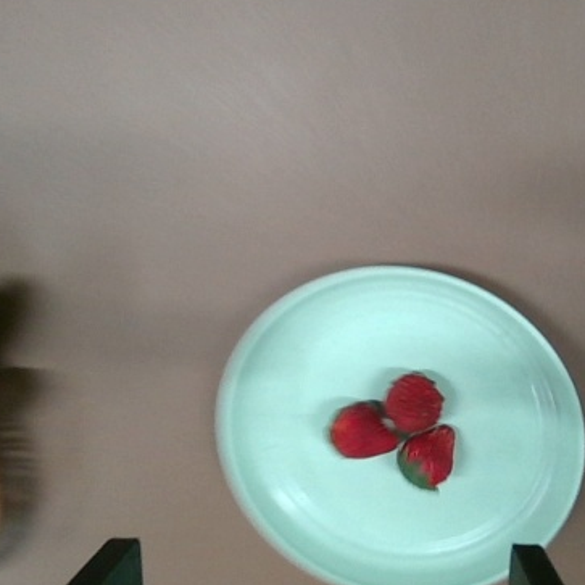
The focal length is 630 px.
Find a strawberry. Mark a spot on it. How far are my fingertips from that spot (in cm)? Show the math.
Where the fingertips would meet: at (326, 579), depth ≈ 16.4 cm
Strawberry: at (423, 458), depth ≈ 33.7 cm
Ahead = object depth - fingertip depth = 33.7 - 16.4 = 17.3 cm
Right of the fingertips ≈ 4.1 cm
Down from the fingertips ≈ -0.1 cm
Straight-line distance = √(ahead² + right² + down²) = √(17.3² + 4.1² + (-0.1)²) = 17.8 cm
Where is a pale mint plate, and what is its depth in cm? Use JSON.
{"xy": [331, 345], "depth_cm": 34.9}
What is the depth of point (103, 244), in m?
0.360
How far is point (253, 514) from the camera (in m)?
0.366
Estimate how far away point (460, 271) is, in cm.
32.9
